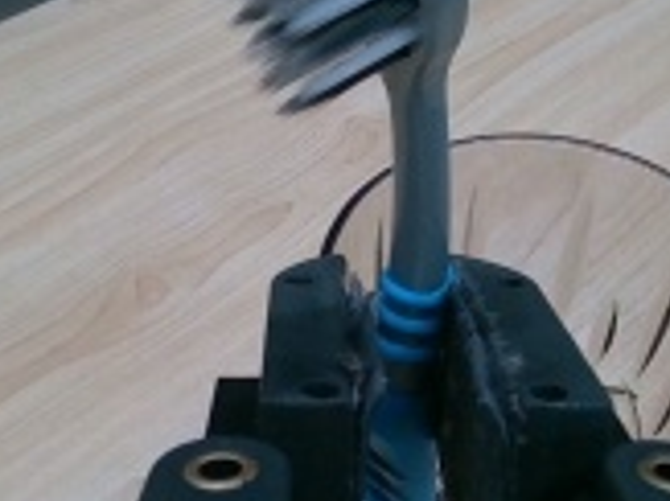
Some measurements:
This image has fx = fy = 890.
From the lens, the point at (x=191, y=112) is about three hundred forty-seven millimetres away.
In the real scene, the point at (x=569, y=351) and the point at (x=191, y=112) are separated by two hundred eighty millimetres, point to point.
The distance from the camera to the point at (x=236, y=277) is two hundred eighty-nine millimetres.
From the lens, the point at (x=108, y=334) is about two hundred seventy-five millimetres away.
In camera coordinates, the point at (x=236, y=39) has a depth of three hundred eighty millimetres.
